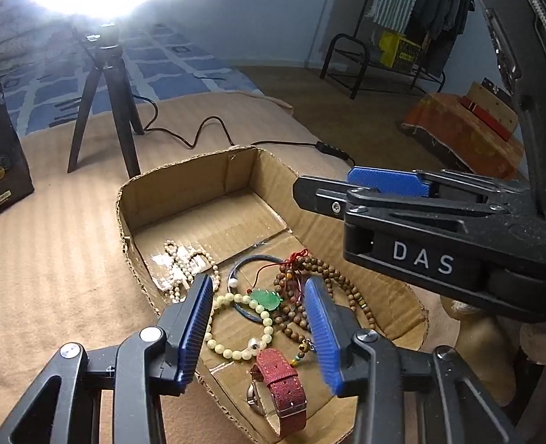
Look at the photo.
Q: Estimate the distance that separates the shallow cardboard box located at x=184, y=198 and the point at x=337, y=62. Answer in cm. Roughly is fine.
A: 226 centimetres.
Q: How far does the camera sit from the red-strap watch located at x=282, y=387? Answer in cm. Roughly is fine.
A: 14 centimetres.
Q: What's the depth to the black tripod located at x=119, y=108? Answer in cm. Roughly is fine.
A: 25 centimetres.
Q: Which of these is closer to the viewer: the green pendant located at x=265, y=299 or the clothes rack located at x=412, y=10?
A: The green pendant.
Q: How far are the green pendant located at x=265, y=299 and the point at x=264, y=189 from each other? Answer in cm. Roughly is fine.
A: 13 centimetres.
